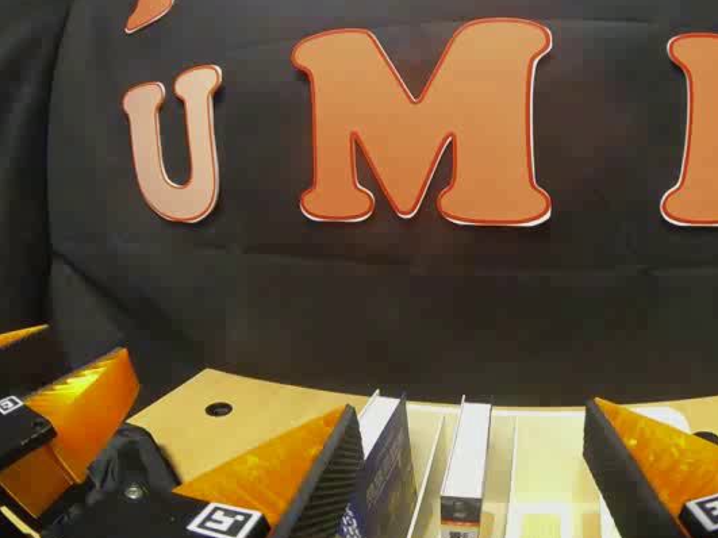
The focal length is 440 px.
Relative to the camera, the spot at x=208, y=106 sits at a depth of 66.4 centimeters.
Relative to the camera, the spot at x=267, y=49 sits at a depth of 59.4 centimeters.
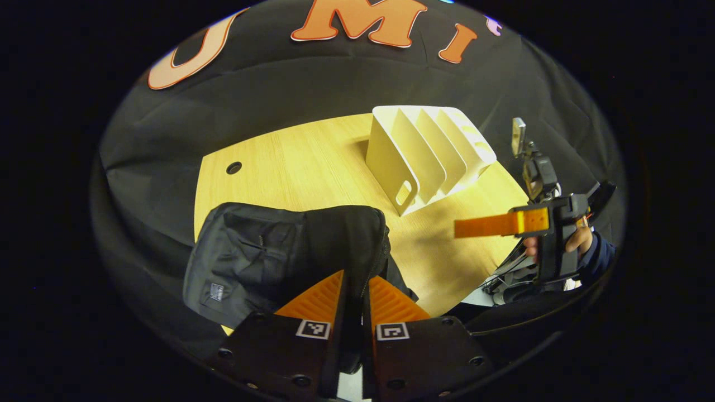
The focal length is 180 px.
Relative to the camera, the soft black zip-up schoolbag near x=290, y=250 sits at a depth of 30.3 centimeters.
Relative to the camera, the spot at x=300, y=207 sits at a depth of 42.3 centimeters.
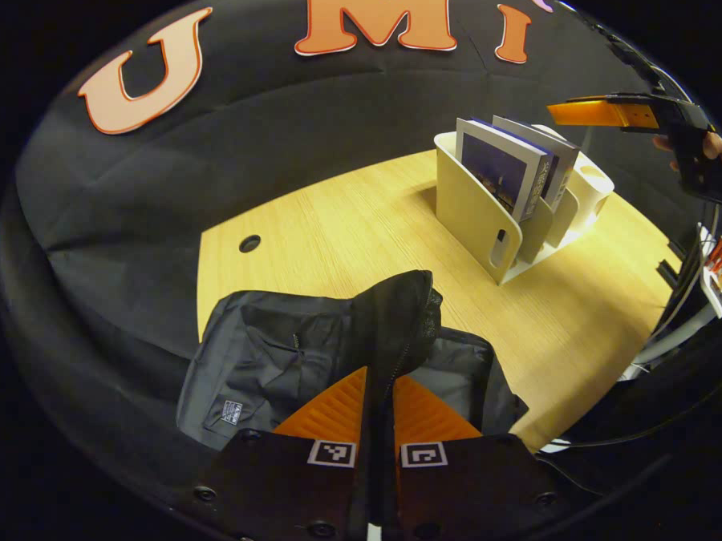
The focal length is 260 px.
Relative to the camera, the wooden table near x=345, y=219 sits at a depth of 56.0 centimeters.
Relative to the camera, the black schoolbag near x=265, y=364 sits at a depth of 30.8 centimeters.
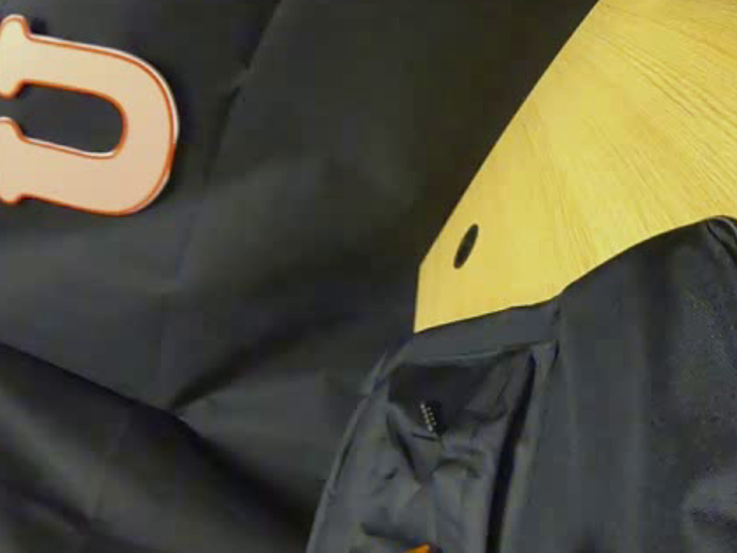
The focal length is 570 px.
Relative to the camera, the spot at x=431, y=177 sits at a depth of 73.8 centimeters.
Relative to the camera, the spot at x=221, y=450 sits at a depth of 94.7 centimeters.
